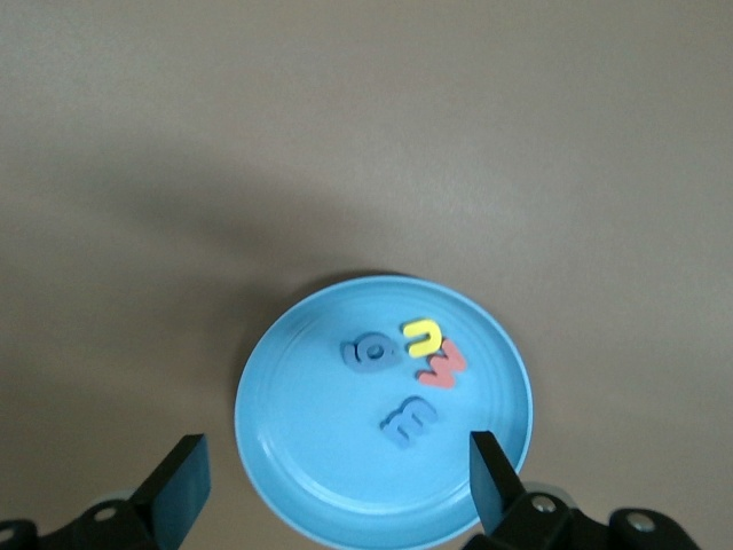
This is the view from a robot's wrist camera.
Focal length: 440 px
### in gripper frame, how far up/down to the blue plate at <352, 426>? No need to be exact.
down 0.06 m

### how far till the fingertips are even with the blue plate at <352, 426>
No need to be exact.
~0.14 m

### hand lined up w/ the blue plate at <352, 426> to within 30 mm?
no

